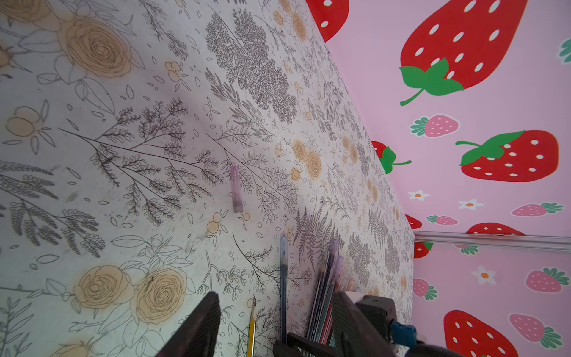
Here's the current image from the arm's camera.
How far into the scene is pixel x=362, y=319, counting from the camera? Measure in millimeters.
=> 74 mm
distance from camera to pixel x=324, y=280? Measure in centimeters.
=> 31.9 cm
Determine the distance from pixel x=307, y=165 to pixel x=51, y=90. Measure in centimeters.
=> 27.5 cm
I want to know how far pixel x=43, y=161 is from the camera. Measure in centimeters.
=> 12.4 cm
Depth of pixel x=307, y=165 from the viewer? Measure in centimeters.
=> 32.3 cm
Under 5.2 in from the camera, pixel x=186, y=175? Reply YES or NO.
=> NO
